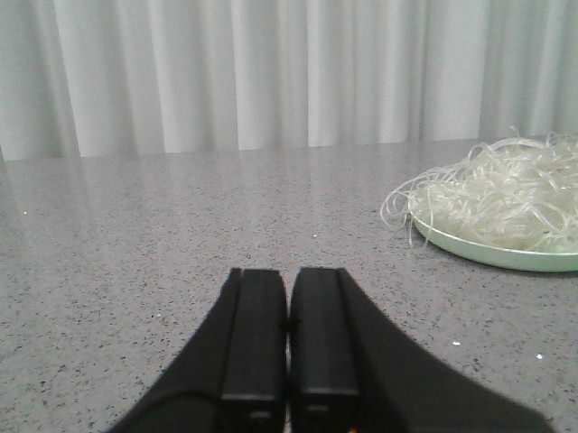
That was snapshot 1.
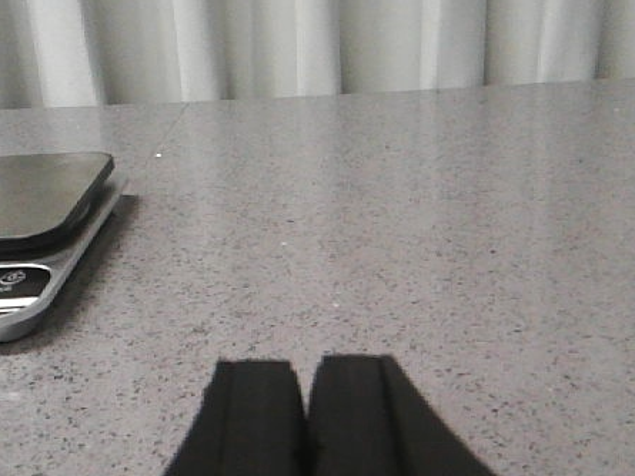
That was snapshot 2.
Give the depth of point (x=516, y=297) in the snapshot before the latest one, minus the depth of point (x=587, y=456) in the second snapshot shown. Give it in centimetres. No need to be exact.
6 cm
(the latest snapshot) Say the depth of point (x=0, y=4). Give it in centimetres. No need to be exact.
76 cm
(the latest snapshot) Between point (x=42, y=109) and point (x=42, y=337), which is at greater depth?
point (x=42, y=109)
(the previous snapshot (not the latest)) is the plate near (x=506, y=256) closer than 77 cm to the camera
yes
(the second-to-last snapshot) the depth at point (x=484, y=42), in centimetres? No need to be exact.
75 cm
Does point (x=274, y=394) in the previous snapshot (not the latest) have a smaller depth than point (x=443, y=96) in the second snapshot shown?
yes
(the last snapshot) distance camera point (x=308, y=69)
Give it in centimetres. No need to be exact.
78 cm
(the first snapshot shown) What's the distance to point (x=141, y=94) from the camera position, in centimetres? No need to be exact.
79 cm
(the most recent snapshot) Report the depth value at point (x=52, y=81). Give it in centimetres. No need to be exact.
78 cm
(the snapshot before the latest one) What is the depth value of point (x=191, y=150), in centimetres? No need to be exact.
82 cm
